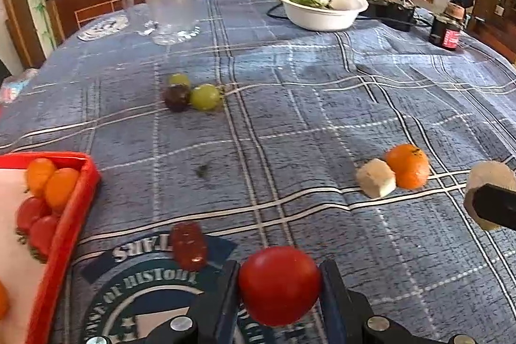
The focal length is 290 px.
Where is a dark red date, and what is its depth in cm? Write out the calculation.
Position in the image: (190, 245)
Edge pixels: (184, 222), (194, 271)
Size in pixels = √((194 - 184)² + (271 - 222)²) = 50 px
Real size ≈ 3.0 cm
Distance = focal length · real size / size in pixels = 290 · 3.0 / 50 = 17.4 cm
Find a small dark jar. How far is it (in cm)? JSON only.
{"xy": [448, 31], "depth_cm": 40.6}
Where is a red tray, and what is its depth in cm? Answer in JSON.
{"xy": [72, 210], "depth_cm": 15.6}
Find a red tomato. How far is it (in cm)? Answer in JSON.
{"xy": [280, 285], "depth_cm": 10.1}
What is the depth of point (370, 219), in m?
0.195
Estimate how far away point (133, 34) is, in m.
0.416
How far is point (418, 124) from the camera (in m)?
0.258
